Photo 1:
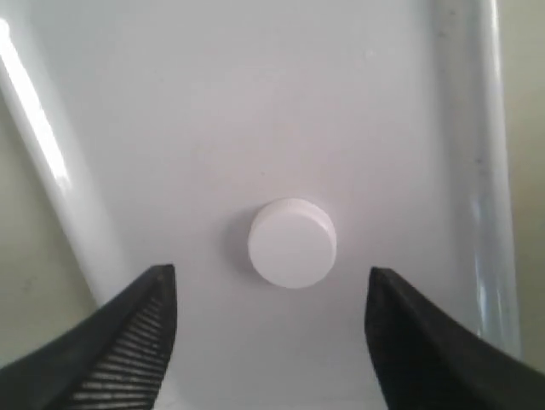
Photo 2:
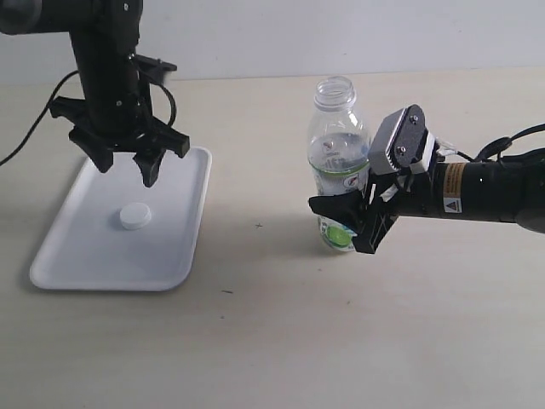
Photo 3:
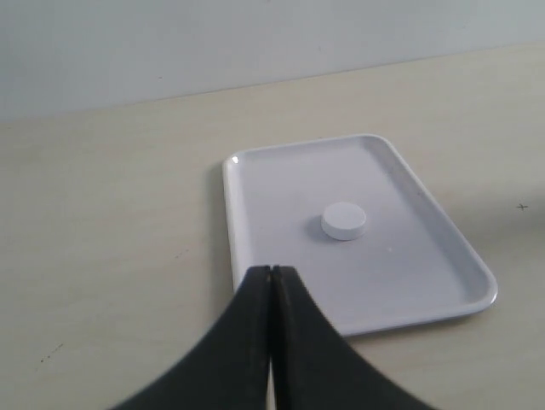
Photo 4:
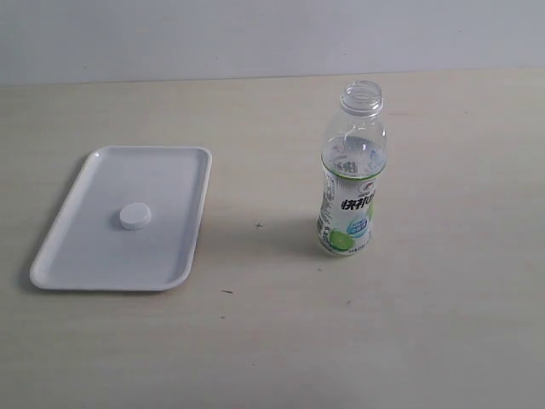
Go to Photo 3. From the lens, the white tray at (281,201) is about 42.8 cm away.
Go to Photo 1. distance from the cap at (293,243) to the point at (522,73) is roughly 11.0 cm
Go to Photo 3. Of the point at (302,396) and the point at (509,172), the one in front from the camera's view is the point at (302,396).
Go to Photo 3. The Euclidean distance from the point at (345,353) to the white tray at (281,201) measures 35.3 cm.
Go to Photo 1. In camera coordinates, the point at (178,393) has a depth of 23.6 cm.
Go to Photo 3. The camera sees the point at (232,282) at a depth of 34.8 cm.
